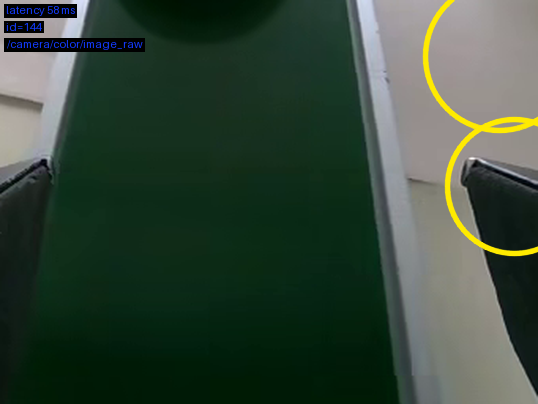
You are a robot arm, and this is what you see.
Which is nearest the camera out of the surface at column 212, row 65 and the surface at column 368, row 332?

The surface at column 368, row 332

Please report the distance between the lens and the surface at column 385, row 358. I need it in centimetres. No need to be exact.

13 centimetres

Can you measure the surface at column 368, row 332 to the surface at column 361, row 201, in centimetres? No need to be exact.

3 centimetres

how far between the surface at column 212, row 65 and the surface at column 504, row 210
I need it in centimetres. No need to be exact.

10 centimetres

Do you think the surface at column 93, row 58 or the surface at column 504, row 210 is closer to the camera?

The surface at column 504, row 210

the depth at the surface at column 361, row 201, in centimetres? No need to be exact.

15 centimetres

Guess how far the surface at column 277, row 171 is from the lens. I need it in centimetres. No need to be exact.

15 centimetres

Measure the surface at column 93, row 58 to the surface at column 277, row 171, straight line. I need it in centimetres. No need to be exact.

6 centimetres

